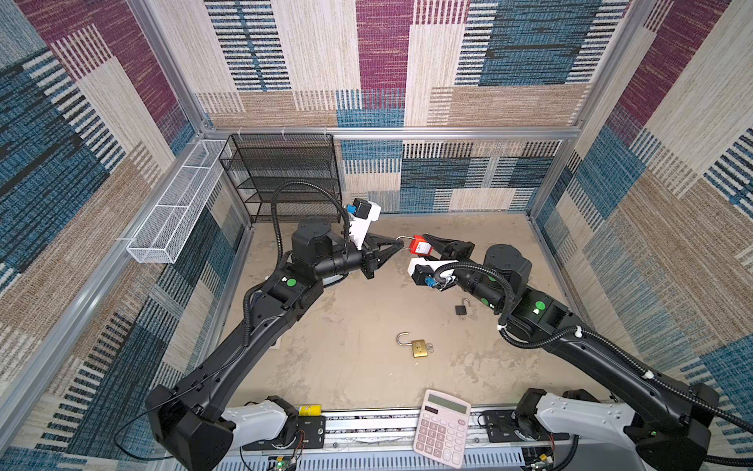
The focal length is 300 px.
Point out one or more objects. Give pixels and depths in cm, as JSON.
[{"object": "black wire mesh shelf", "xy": [257, 162], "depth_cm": 106.2}, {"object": "small black padlock", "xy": [457, 311], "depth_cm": 95.5}]
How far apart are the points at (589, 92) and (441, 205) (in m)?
0.597
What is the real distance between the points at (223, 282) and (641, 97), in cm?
136.9
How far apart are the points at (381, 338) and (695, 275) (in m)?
0.750
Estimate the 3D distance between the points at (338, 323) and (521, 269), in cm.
62.2
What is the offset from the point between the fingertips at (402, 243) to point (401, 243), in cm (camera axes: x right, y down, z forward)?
-0.3, 0.0, -0.6
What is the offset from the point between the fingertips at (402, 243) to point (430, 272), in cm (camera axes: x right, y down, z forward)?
5.6, 5.7, -3.4
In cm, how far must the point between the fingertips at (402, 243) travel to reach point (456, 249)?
12.6
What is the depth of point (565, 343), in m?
0.455
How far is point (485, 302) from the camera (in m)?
0.538
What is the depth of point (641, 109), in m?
0.757
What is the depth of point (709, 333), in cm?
60.6
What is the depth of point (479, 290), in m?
0.541
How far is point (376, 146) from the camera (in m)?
1.044
